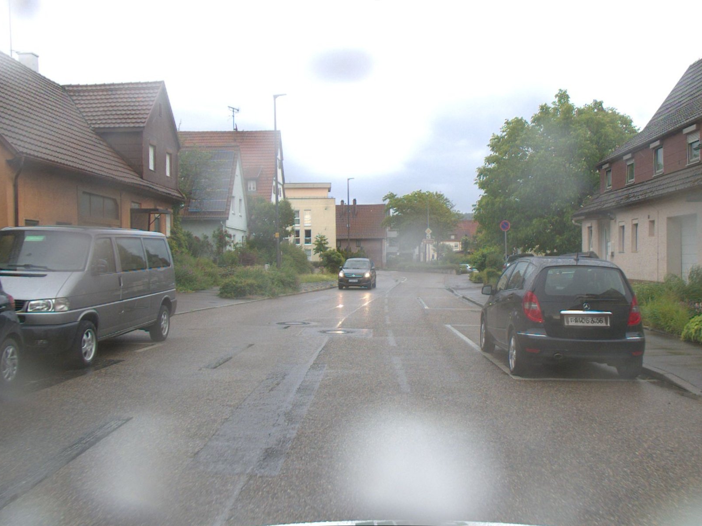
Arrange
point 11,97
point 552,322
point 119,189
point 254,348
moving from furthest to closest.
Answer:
point 119,189
point 11,97
point 254,348
point 552,322

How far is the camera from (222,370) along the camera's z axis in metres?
9.70

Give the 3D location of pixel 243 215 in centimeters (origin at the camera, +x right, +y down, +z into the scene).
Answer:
(-760, -317, 5027)

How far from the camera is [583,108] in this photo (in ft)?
120

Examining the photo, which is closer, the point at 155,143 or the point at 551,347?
the point at 551,347

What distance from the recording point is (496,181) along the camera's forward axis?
132 feet

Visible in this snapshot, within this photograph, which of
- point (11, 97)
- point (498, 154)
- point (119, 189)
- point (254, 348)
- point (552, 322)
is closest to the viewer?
point (552, 322)

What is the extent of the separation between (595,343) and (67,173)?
697 inches

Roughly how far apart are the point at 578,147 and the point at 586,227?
475 centimetres

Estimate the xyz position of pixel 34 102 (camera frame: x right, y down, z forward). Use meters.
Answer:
(-11.07, -5.35, 25.10)

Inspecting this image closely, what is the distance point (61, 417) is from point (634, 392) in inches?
253

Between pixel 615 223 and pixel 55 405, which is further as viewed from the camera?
pixel 615 223

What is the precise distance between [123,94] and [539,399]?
2771 cm

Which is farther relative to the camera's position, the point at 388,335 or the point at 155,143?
the point at 155,143

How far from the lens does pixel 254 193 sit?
62.7 meters

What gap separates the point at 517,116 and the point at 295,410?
31.8m

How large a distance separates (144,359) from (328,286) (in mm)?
27368

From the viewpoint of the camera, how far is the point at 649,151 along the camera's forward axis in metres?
24.6

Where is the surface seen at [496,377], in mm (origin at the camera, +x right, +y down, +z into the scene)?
(1946, 1456, 9414)

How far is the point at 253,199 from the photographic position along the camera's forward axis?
5395 centimetres

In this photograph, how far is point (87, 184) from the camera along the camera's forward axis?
2388 centimetres

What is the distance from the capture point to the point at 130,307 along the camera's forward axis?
1109cm

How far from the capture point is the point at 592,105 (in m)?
37.2
